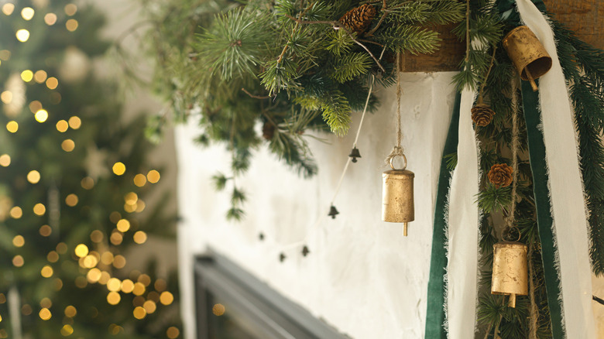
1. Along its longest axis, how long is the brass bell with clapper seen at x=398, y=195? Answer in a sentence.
From one end to the other, the brass bell with clapper seen at x=398, y=195 is roughly 11.3 cm.
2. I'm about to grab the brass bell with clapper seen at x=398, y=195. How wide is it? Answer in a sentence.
The breadth of the brass bell with clapper seen at x=398, y=195 is about 4.4 cm.
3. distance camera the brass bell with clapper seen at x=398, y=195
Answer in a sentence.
The estimated depth of the brass bell with clapper seen at x=398, y=195 from the camera is 82.2 cm.
